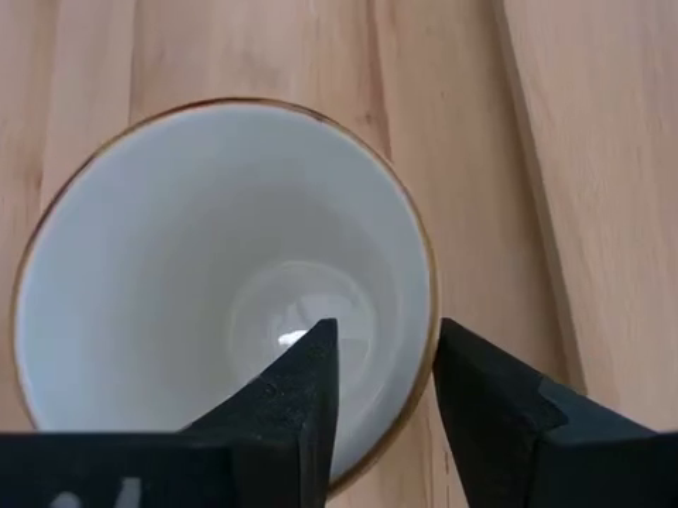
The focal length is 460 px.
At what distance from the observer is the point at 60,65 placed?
267mm

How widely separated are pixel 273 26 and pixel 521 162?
0.158m

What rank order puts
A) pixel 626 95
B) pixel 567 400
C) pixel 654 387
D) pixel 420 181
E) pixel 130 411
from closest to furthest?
pixel 567 400
pixel 130 411
pixel 654 387
pixel 626 95
pixel 420 181

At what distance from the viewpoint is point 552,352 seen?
8.24 inches

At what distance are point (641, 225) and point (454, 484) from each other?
13.5cm

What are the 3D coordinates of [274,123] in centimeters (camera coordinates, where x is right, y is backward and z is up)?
(-1.6, -11.5, 3.2)

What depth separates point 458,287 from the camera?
0.220 metres

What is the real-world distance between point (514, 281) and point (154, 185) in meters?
0.167

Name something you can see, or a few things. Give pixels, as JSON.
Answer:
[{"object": "mug", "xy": [223, 282]}]

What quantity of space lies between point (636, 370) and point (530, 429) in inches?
5.35

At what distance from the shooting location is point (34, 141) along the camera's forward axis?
10.07 inches

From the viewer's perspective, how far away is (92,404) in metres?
0.114

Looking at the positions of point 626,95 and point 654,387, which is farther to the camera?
point 626,95

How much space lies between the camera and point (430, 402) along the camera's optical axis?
210 millimetres

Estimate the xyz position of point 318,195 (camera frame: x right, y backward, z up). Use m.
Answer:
(-0.006, -0.126, 0.016)

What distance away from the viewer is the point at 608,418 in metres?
0.061

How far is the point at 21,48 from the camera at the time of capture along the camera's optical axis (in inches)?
10.68

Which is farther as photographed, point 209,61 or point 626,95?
point 209,61
